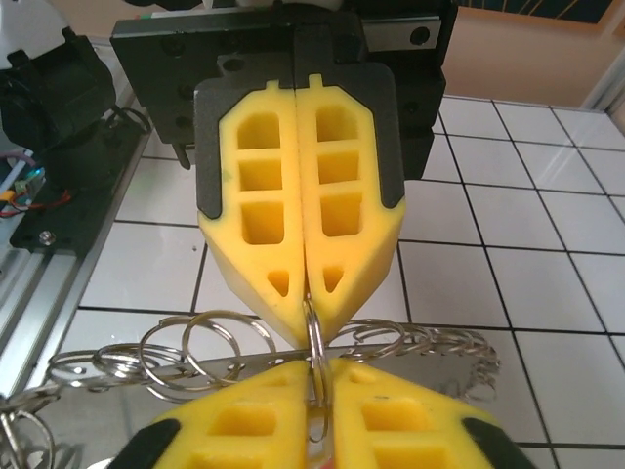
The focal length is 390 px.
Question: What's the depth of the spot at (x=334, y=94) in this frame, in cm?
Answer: Approx. 9.9 cm

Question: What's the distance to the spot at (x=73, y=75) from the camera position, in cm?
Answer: Approx. 31.9 cm

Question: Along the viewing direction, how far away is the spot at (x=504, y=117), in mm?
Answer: Approx. 595 mm

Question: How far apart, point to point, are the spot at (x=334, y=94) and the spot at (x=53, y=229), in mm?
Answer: Approx. 373 mm

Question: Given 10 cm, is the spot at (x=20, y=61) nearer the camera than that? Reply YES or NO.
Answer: NO

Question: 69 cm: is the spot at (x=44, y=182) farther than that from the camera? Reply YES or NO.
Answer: NO

